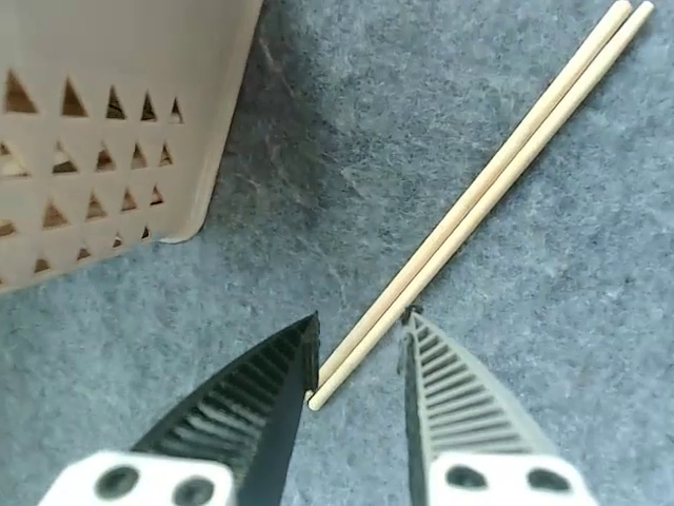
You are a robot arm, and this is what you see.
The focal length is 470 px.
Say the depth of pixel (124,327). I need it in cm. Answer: About 23.5 centimetres.
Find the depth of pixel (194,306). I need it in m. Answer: Roughly 0.221 metres.
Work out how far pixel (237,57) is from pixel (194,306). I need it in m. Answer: Close to 0.110 metres.
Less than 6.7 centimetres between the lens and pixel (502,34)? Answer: No.
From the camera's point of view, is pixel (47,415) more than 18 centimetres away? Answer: Yes.
